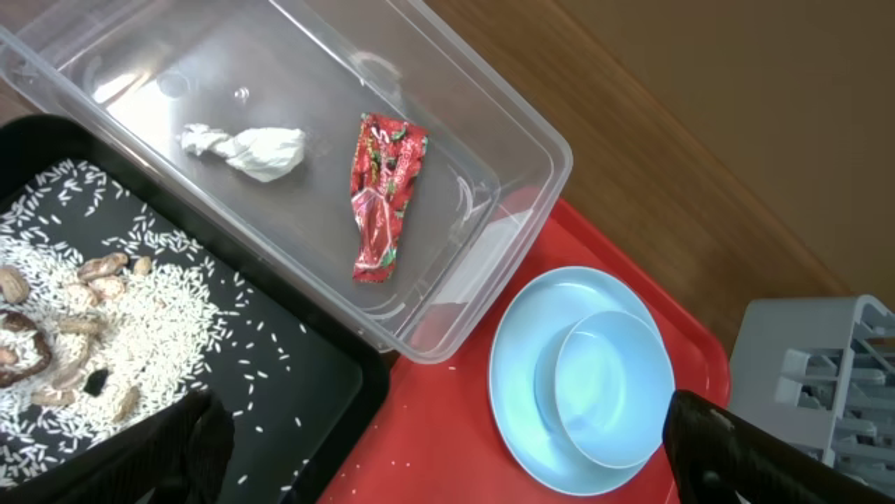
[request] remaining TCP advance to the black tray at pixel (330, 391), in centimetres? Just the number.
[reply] 17.3
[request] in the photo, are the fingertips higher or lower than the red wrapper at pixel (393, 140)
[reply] Lower
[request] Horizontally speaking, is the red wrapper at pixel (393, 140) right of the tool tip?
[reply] No
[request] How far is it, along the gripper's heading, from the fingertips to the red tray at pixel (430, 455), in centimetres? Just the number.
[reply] 16.5
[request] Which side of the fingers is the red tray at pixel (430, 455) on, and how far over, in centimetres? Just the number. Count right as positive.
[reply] -1.3
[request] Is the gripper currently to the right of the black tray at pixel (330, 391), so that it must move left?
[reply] Yes
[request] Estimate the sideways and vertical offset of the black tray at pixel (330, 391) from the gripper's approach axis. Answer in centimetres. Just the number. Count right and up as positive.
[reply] -8.2, -15.5
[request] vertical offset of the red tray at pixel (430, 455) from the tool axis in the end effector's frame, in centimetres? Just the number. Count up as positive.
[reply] -21.1
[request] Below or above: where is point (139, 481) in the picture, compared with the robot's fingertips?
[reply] Below
